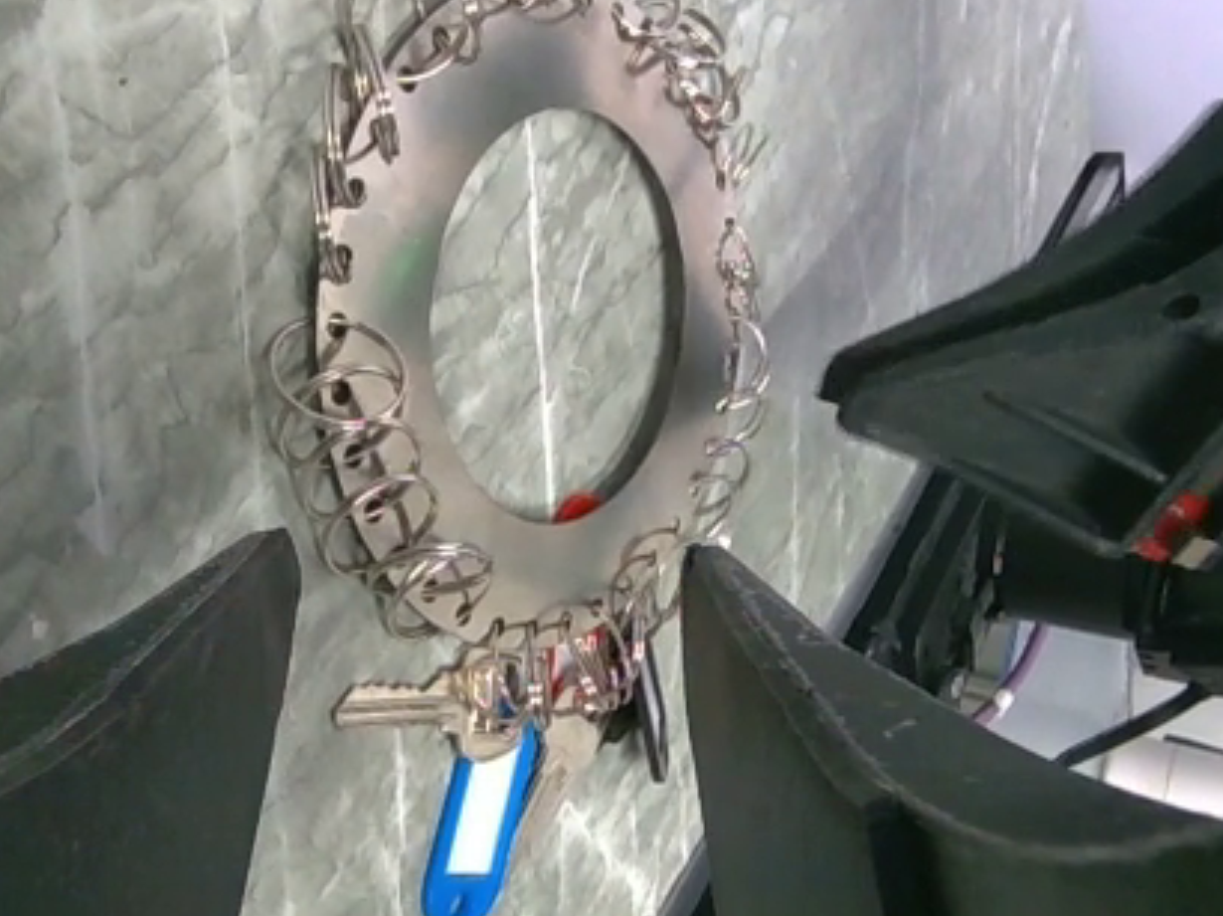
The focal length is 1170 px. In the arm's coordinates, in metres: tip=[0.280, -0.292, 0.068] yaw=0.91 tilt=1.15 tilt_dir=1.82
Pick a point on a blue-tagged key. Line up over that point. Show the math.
Blue-tagged key: at (484, 804)
Spot straight below the gripper: (207, 517)
Offset right in the image ≈ 0.070 m
Offset up in the image ≈ -0.069 m
Image right, in the arm's axes = (cos(yaw), sin(yaw)) = (cos(0.91), sin(0.91)) = (0.614, 0.790)
Image up, in the arm's axes = (-sin(yaw), cos(yaw)) = (-0.790, 0.614)
Move = offset right * image right + offset up * image up = 0.070 * (0.614, 0.790) + (-0.069) * (-0.790, 0.614) = (0.097, 0.013) m
Target = tip + move = (0.280, -0.292) + (0.097, 0.013) = (0.377, -0.279) m
Length of the move = sqrt(0.097^2 + 0.013^2) = 0.098 m
Lined up already (within 0.02 m)? 0.098 >= 0.02, so no
